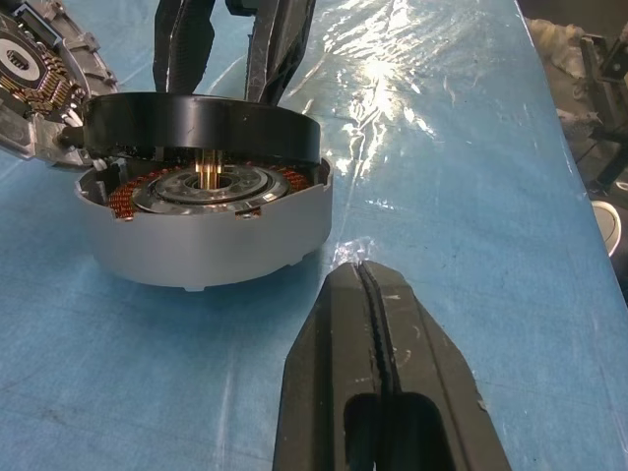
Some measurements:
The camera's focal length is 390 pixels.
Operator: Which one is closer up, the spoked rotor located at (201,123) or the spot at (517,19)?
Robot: The spoked rotor located at (201,123).
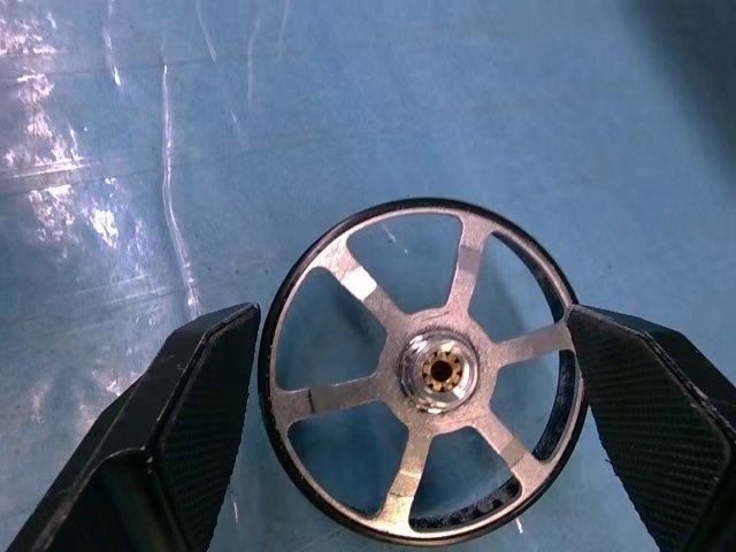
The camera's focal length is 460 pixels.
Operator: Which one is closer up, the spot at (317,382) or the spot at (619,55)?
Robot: The spot at (317,382).
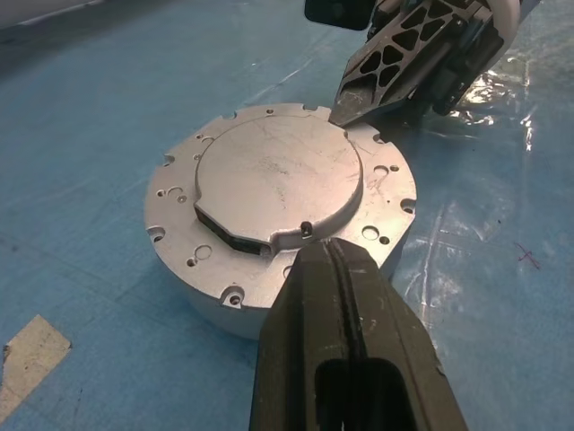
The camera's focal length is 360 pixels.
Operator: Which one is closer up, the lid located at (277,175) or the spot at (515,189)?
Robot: The lid located at (277,175).
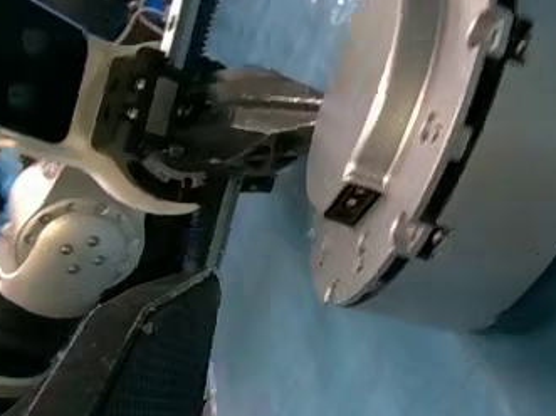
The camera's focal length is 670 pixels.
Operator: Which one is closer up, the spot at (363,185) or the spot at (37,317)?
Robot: The spot at (363,185).
